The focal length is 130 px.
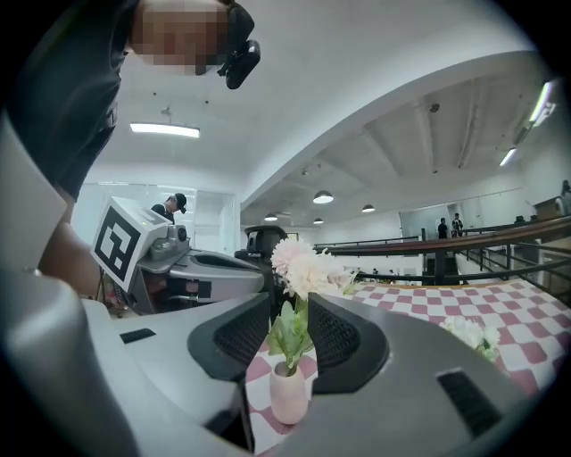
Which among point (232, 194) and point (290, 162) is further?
point (232, 194)

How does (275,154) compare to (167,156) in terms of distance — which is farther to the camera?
(167,156)

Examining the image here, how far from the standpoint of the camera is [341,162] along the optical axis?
139.07 inches

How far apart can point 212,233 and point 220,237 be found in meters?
0.30

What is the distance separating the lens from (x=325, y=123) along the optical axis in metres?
1.25

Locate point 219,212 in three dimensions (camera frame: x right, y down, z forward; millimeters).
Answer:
(-1930, -412, 3664)

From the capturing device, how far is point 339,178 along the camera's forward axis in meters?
4.38

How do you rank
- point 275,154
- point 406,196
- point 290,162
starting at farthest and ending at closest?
point 406,196 > point 275,154 > point 290,162

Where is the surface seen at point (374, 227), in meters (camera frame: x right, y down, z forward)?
(3.912, 0.006, 5.287)

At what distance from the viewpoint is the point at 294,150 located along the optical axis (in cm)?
167.1

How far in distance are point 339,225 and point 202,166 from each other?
19.841 feet

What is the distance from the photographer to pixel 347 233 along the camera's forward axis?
20.024ft

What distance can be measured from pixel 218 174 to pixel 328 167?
124.97 inches

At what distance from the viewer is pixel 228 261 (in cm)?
18.0

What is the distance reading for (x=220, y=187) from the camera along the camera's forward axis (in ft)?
10.72

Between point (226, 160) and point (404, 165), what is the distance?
557.9 cm

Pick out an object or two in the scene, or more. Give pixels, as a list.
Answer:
- small pale vase (289,393)

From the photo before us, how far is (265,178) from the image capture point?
92.56 inches
